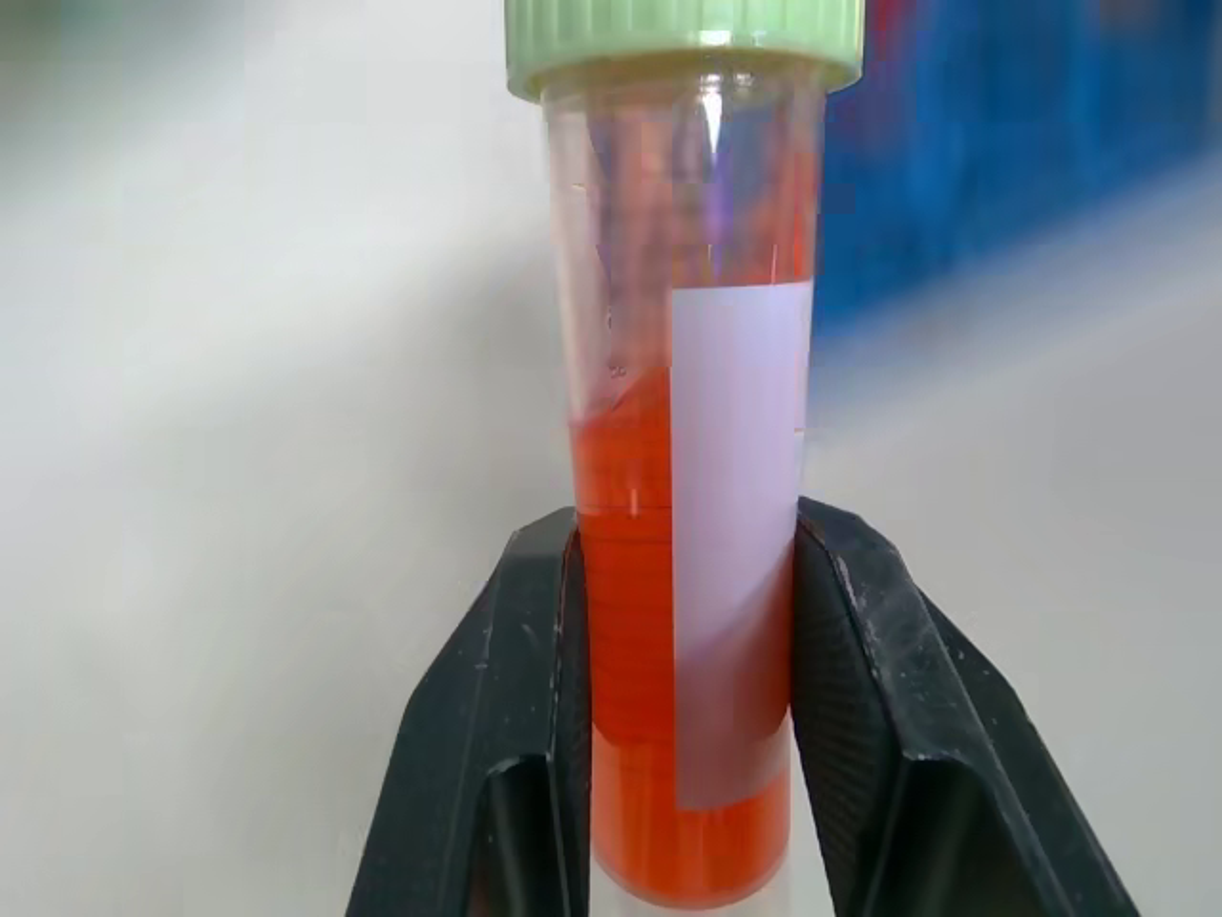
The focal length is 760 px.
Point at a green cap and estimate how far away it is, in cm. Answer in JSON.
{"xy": [548, 33], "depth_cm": 6.3}
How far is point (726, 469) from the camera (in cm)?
7.3
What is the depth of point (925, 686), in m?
0.06
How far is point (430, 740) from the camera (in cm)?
6.0
